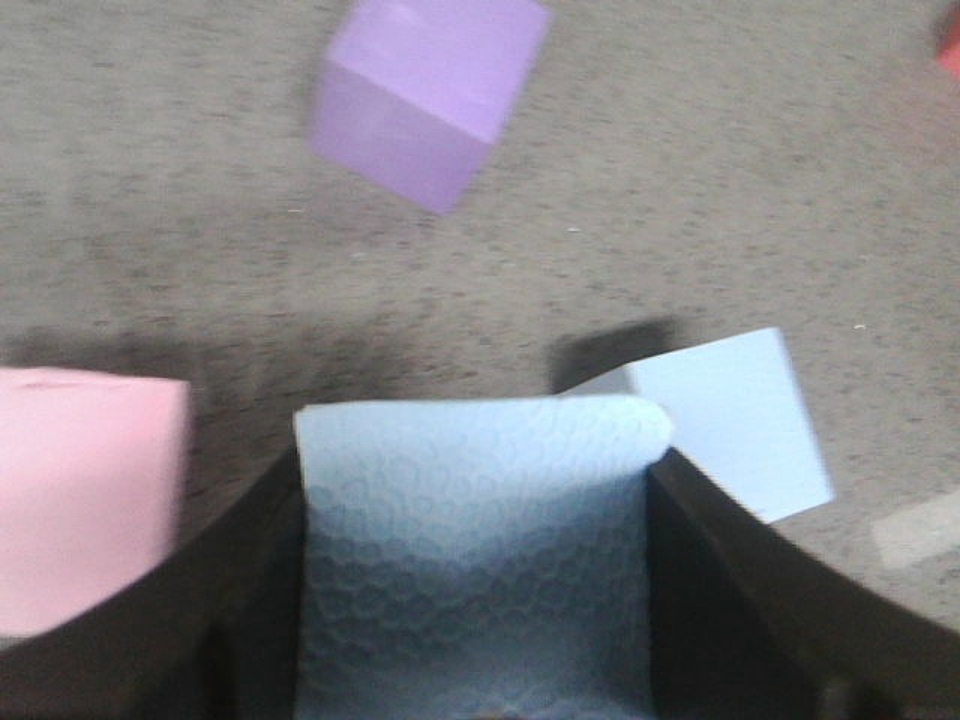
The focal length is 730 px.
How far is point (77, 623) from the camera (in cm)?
7.0
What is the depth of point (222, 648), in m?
0.071
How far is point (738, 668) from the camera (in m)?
0.077
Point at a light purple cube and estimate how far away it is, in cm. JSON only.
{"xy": [425, 75], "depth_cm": 23.6}
